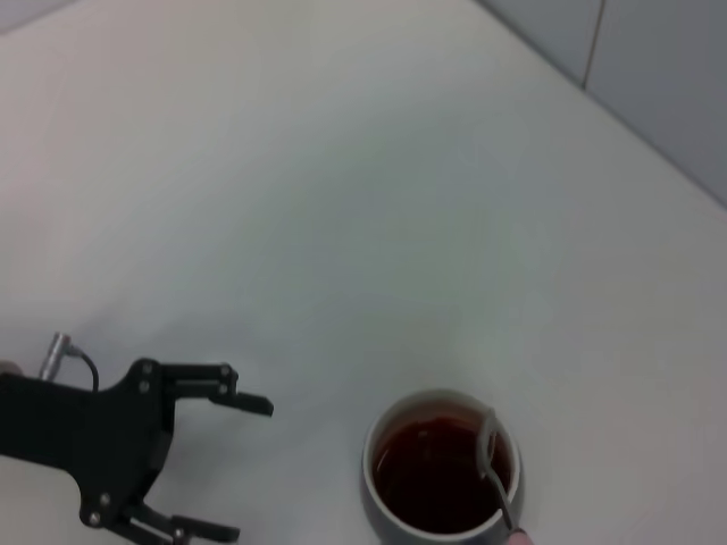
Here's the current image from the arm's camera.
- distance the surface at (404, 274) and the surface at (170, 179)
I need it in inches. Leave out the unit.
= 8.5
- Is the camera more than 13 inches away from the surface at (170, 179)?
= Yes
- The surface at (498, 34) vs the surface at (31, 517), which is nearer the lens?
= surface at (31, 517)
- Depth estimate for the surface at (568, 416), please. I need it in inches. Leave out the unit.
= 17.3
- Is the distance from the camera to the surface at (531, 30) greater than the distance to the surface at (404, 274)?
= Yes
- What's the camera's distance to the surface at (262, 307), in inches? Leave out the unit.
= 19.7
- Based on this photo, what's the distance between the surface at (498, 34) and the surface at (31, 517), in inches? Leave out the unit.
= 20.7
